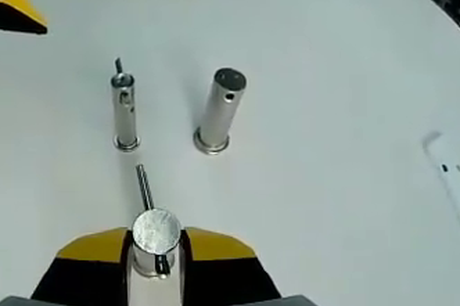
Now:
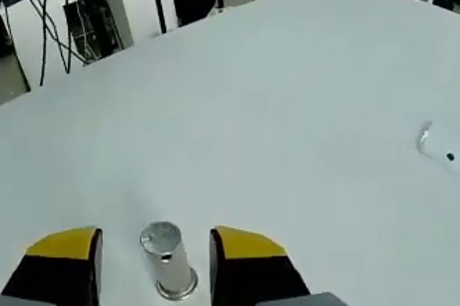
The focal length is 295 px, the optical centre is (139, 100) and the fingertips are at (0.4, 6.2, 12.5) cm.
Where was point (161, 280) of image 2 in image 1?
[202, 128]
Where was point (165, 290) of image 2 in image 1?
[200, 139]
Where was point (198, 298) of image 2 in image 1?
[224, 159]
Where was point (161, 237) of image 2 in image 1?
[231, 79]
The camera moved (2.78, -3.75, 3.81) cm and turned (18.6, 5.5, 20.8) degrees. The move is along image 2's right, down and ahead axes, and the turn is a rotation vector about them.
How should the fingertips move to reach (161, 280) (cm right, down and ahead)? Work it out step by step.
In image 1: (202, 128)
Lens distortion: too large to triangulate
Depth ≈ 14.1 cm
Right of the camera ≈ 1.2 cm
Down from the camera ≈ 10.0 cm
Offset = (right, down, depth) - fingertips = (1.2, 10.0, 14.1) - (0.4, 6.2, 12.5) = (0.8, 3.8, 1.6) cm
Between the fingers? no
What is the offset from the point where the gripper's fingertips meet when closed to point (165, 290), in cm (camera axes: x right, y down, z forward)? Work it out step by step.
In image 1: (200, 139)
Lens distortion: too large to triangulate
Depth ≈ 15.0 cm
Right of the camera ≈ 1.5 cm
Down from the camera ≈ 11.4 cm
Offset = (right, down, depth) - fingertips = (1.5, 11.4, 15.0) - (0.4, 6.2, 12.5) = (1.1, 5.2, 2.5) cm
Between the fingers? no
